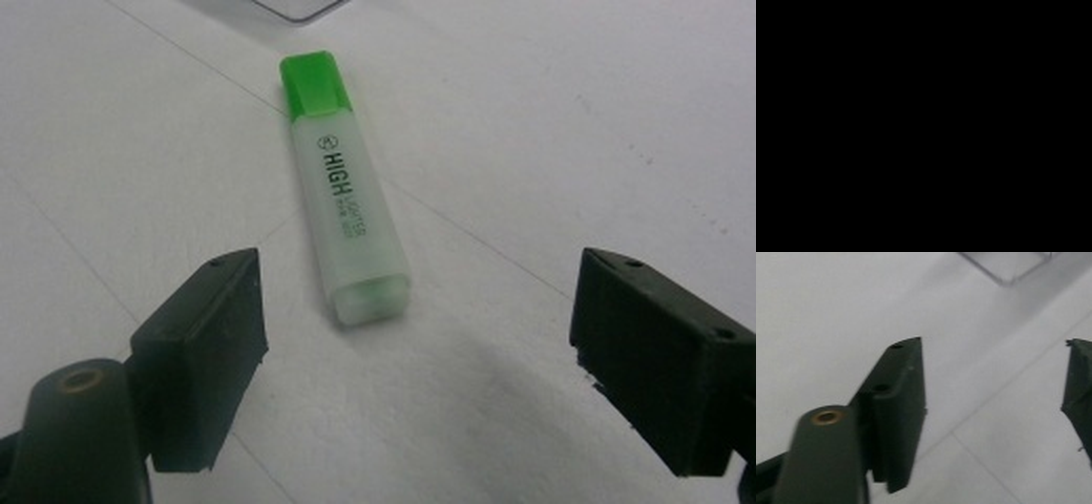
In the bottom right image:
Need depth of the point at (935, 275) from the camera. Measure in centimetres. 21.8 centimetres.
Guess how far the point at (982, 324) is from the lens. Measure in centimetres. 19.3 centimetres.
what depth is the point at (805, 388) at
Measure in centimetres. 18.0 centimetres.
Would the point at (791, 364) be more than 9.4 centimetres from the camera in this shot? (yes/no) Yes.
